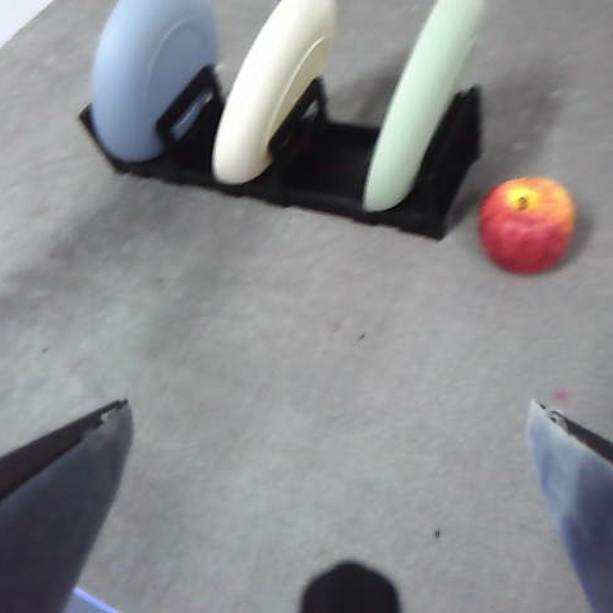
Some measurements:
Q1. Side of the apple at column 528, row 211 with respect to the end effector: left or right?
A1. right

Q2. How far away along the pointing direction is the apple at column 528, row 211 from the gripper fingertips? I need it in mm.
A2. 314

